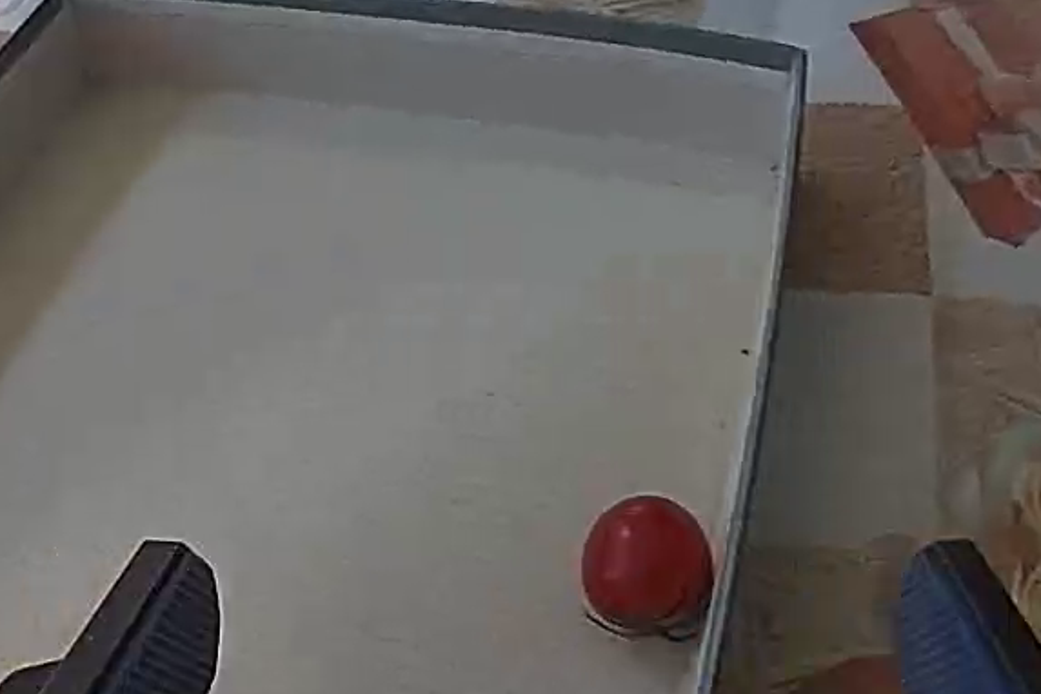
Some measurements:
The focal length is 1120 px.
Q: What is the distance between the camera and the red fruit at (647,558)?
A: Somewhere near 186 millimetres.
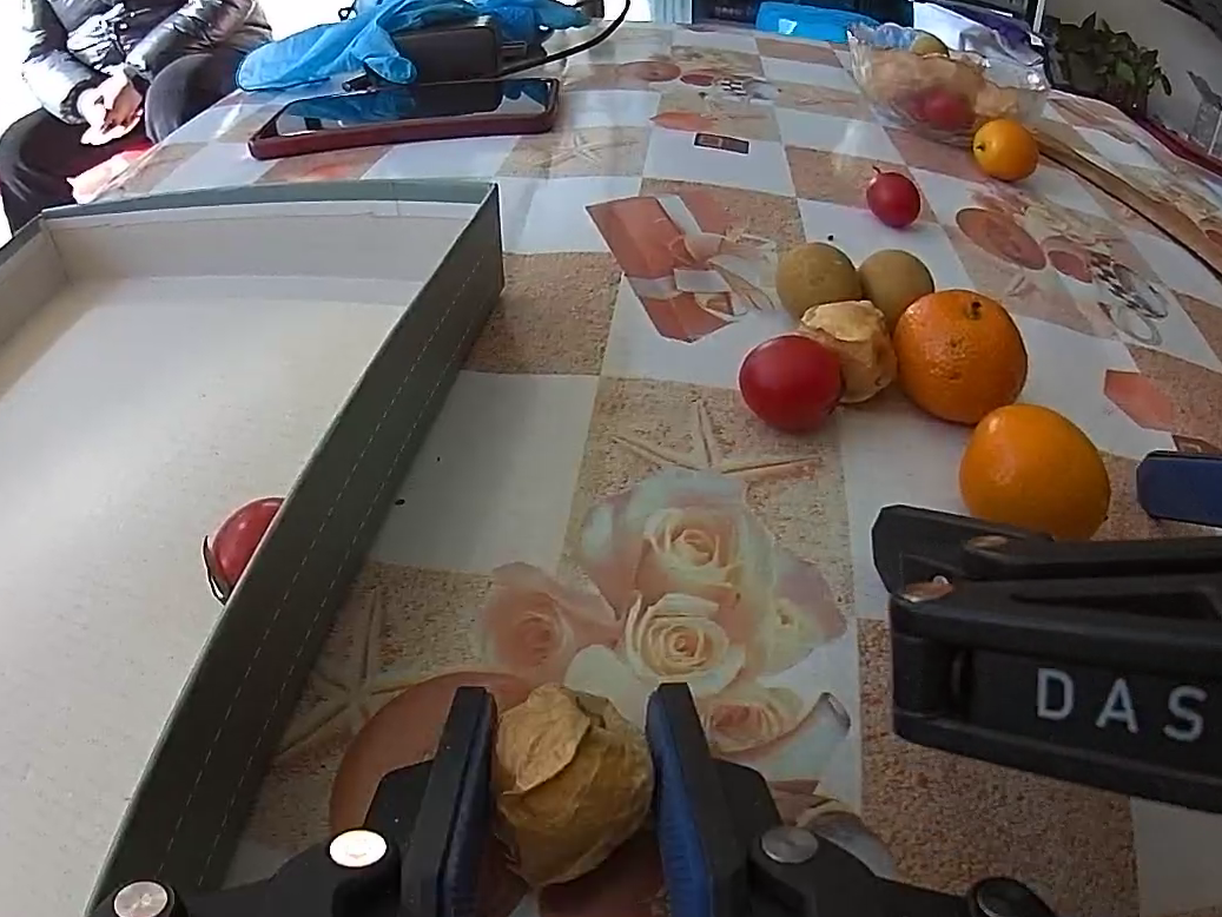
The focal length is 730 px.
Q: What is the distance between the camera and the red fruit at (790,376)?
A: Somewhere near 163 millimetres.
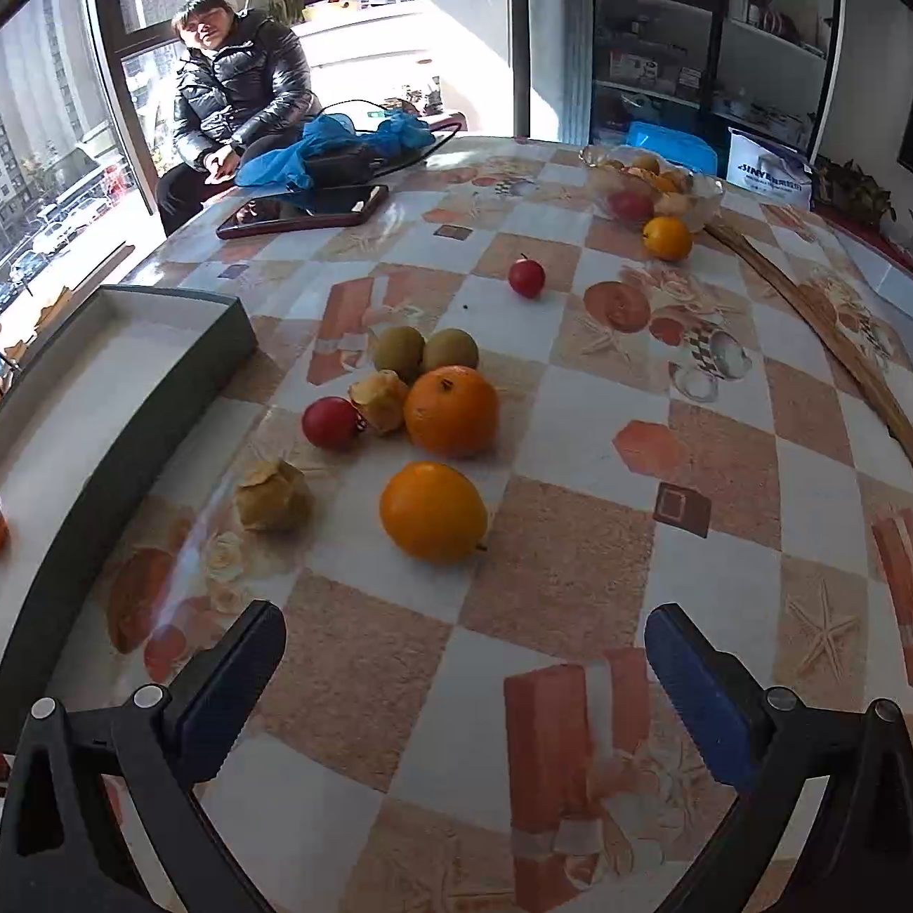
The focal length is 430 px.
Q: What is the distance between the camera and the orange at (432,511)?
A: Somewhere near 140 millimetres.
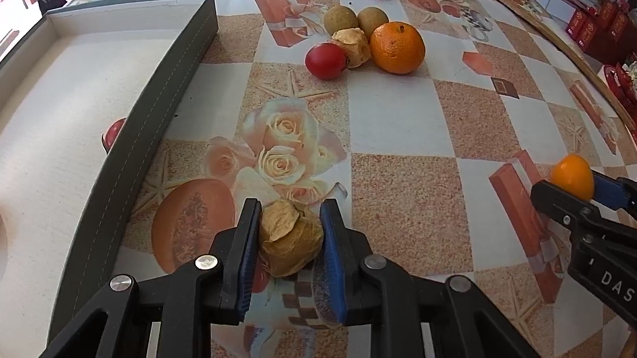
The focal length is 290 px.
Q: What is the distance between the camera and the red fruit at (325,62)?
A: Somewhere near 167 millimetres.
